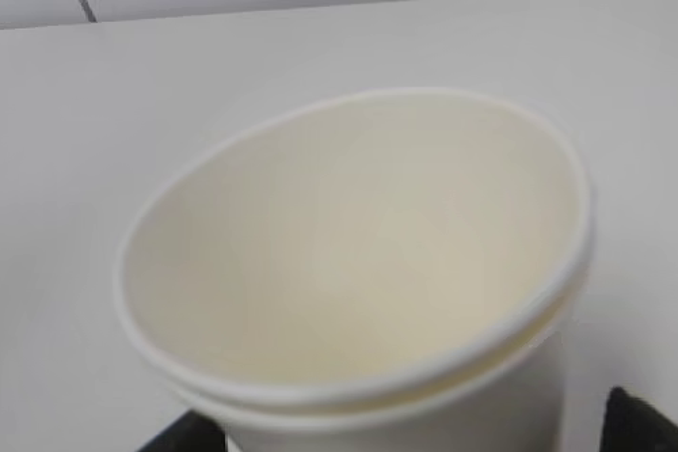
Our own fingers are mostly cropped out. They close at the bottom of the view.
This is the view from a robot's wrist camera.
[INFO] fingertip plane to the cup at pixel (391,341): 2.4 centimeters
